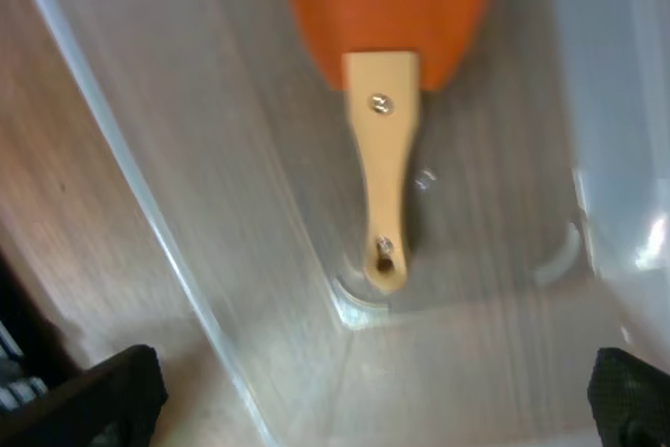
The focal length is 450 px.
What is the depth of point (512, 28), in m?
0.221
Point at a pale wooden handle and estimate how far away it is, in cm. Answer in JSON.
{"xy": [380, 70], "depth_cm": 21.4}
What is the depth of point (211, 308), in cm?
30.3
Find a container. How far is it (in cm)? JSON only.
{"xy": [563, 173], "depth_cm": 24.2}
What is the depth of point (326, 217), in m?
0.269
